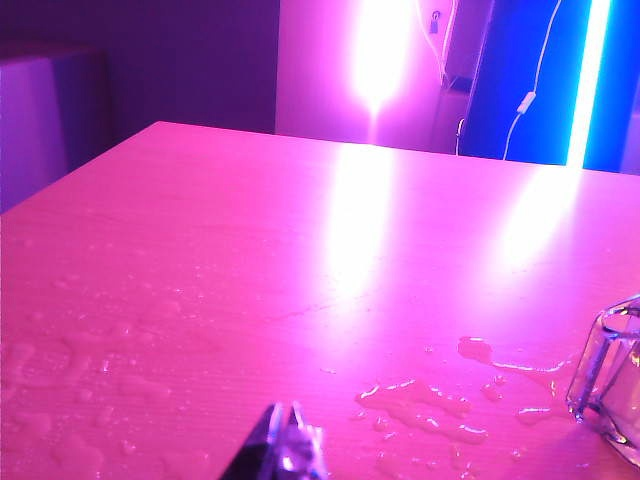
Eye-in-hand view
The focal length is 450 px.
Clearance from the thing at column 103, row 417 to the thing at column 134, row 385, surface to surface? 1.3 cm
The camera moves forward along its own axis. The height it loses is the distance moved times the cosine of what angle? 63°
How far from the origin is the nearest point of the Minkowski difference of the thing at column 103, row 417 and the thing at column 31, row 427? 2.4 cm
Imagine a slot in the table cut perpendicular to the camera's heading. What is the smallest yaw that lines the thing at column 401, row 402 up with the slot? 24°
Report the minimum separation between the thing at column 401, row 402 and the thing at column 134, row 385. 12.5 cm
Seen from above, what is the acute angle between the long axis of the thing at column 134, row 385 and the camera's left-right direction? 20°
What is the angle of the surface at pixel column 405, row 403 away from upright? 90°
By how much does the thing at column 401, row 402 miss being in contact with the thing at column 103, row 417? 15.7 cm
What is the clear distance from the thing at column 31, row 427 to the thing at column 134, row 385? 4.1 cm
